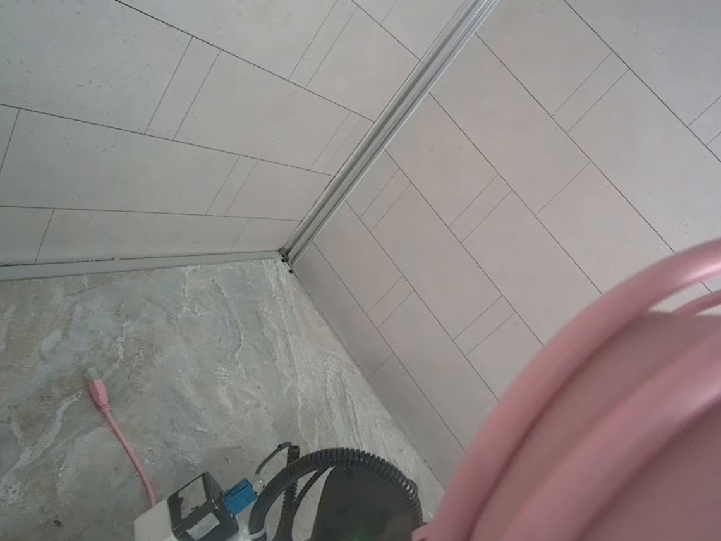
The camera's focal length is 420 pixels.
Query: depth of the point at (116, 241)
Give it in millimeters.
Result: 674
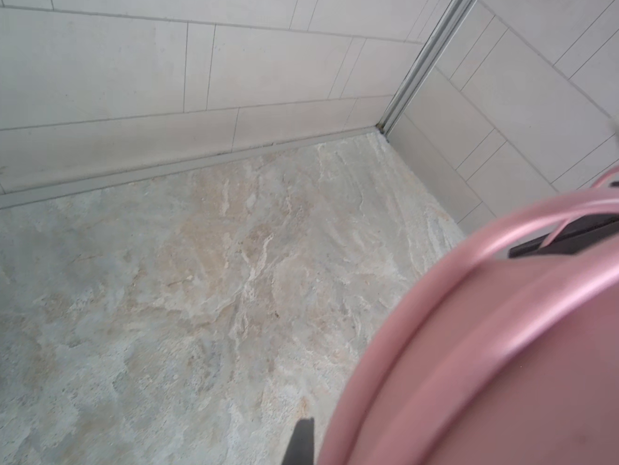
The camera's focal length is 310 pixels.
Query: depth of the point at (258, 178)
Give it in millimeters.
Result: 579
